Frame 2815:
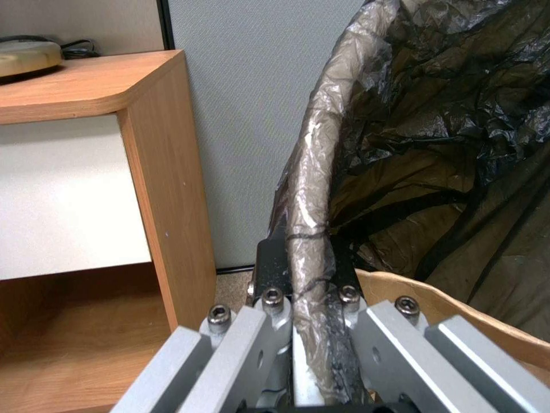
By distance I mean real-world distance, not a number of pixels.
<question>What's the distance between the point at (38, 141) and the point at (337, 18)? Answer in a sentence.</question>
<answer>They're about 441 mm apart.</answer>
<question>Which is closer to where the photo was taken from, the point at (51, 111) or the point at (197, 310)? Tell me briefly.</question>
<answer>Looks like the point at (51, 111).</answer>
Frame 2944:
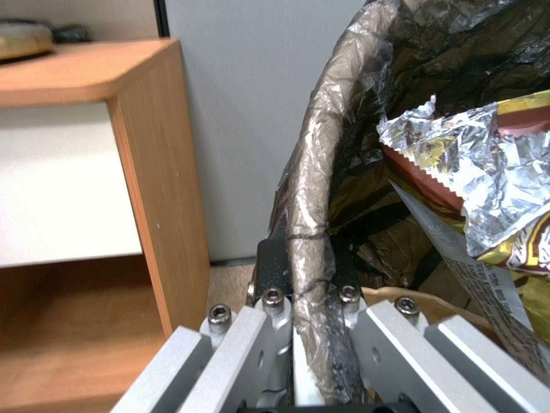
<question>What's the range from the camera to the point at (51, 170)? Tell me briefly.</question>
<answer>287 mm or so.</answer>
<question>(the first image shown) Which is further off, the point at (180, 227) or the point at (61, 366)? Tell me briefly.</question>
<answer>Farther: the point at (61, 366)</answer>
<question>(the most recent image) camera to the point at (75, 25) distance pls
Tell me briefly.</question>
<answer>About 511 mm from the camera.</answer>
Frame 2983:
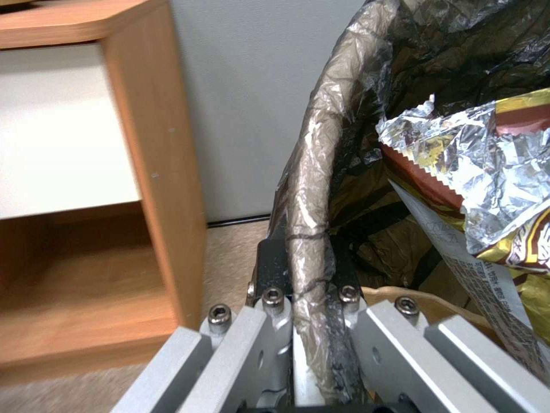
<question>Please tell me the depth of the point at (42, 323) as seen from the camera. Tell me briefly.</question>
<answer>Maybe 494 mm.</answer>
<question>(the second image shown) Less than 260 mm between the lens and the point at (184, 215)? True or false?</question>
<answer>false</answer>
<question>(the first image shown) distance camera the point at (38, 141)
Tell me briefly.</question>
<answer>Roughly 275 mm from the viewpoint.</answer>
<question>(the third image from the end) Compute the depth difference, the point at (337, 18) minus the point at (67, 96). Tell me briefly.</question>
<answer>About 210 mm.</answer>
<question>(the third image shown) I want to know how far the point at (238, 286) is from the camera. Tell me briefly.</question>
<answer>Close to 603 mm.</answer>
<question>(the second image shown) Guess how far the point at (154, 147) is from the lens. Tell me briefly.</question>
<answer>Looks like 363 mm.</answer>
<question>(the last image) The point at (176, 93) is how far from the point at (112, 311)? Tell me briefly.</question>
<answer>About 315 mm.</answer>
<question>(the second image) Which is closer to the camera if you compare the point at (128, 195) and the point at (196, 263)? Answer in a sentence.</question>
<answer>The point at (128, 195) is closer to the camera.</answer>
